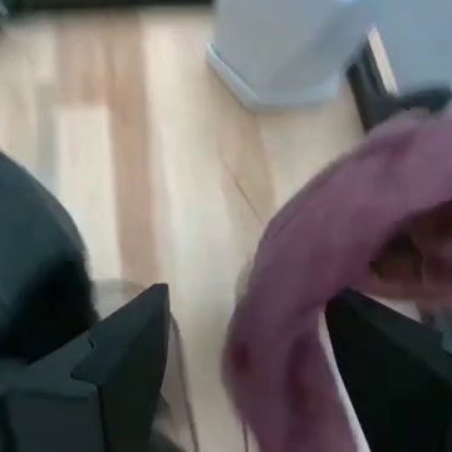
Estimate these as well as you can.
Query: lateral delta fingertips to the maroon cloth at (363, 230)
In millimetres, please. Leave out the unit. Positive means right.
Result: +27
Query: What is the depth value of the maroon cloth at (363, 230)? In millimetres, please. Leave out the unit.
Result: 100
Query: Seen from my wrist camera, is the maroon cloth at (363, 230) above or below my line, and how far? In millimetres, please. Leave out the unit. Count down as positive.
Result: -20
